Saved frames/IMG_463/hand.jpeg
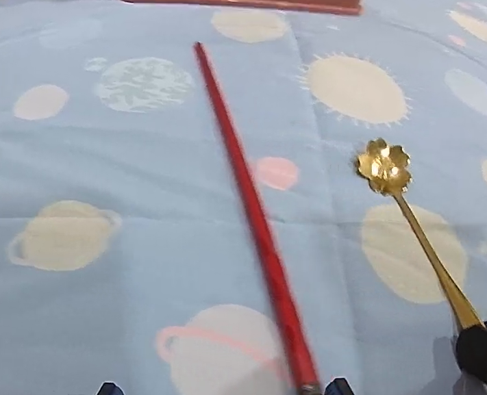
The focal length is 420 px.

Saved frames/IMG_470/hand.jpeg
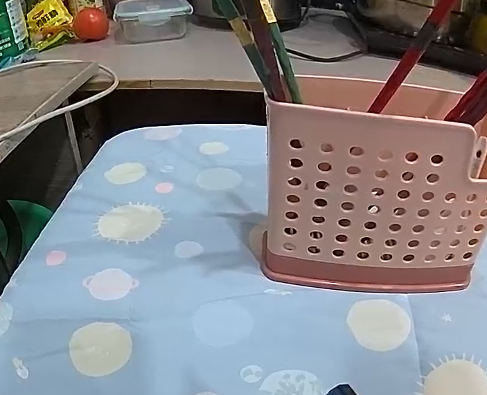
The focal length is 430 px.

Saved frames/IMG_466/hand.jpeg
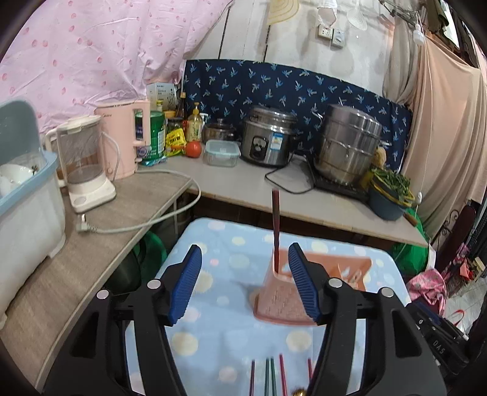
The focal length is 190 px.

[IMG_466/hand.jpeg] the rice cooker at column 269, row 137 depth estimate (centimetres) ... 76.1
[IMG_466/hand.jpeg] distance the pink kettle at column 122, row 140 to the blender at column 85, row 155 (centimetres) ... 13.5
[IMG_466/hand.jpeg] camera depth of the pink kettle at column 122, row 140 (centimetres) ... 46.5
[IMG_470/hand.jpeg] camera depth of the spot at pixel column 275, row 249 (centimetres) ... 32.1
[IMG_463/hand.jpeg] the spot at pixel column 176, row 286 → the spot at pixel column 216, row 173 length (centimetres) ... 5.6
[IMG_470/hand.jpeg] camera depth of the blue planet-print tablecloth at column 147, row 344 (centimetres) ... 27.5
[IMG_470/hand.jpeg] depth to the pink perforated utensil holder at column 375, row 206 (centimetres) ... 28.9
